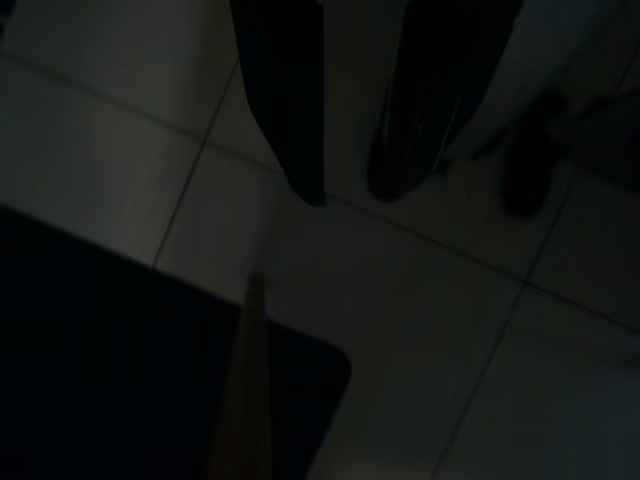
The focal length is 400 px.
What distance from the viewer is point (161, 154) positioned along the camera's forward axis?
62.8 centimetres

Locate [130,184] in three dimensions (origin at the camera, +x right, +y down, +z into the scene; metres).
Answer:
(-0.300, -0.099, 0.629)

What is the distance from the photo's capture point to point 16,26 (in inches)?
23.94

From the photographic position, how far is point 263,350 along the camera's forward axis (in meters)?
0.435

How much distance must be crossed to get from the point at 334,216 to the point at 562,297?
414 millimetres

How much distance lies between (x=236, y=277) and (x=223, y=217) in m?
0.099

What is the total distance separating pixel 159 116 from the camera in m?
0.623

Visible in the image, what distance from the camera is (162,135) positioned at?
0.626 meters

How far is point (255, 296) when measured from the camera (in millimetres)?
567

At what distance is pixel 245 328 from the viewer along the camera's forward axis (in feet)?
1.660

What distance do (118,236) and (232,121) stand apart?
0.849 ft

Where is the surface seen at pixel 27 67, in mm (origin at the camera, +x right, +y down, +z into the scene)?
(-452, -278, 612)

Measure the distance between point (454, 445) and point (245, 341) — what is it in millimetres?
469

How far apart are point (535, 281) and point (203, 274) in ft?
1.818

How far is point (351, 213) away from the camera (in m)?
0.648

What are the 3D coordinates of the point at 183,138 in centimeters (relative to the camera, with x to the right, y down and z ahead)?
(-21.5, -17.2, 62.7)

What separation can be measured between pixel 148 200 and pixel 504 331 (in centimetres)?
63.0

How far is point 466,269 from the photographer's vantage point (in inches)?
26.13
